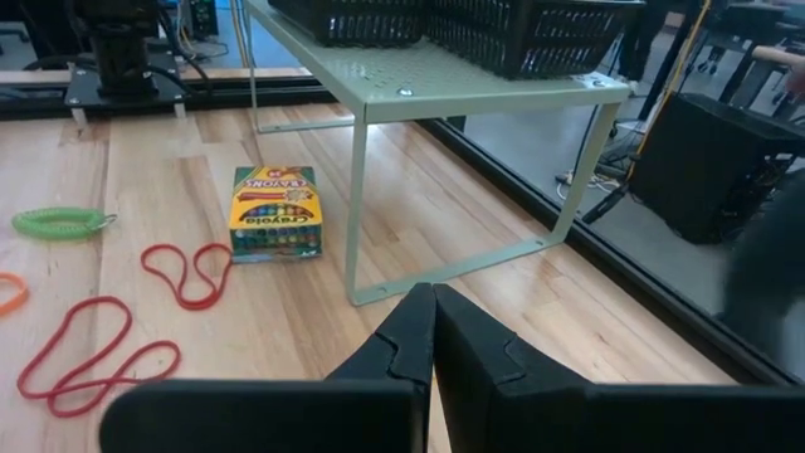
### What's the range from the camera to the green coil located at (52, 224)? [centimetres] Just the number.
33.0

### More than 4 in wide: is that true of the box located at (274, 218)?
No.

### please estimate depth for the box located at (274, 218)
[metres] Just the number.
0.334

